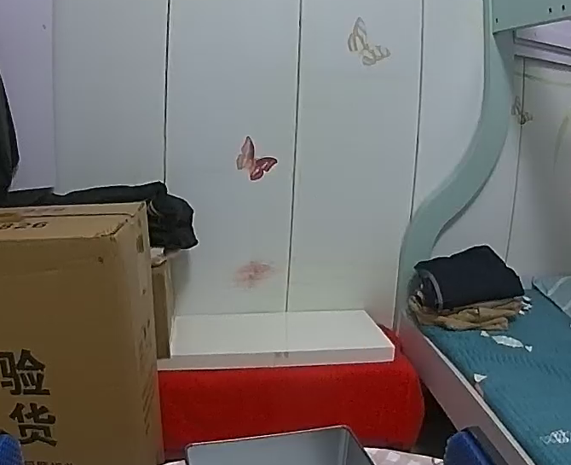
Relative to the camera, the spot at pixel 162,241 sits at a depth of 139.7 centimetres.
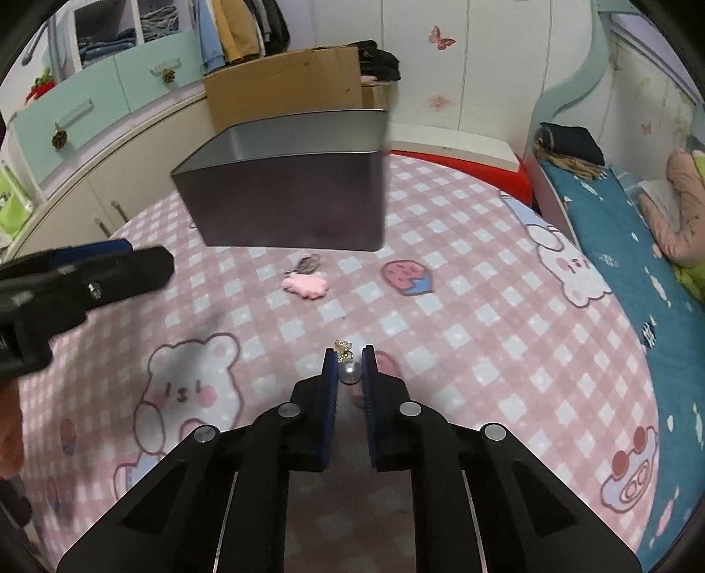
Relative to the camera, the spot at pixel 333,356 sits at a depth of 11.5 centimetres.
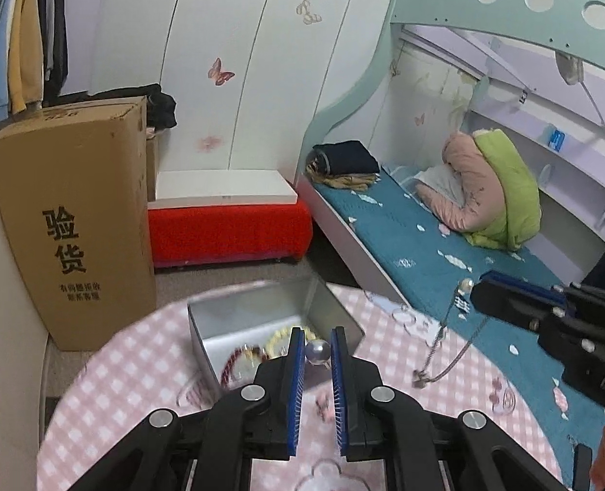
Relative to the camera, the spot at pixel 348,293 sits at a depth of 41.6 centimetres.
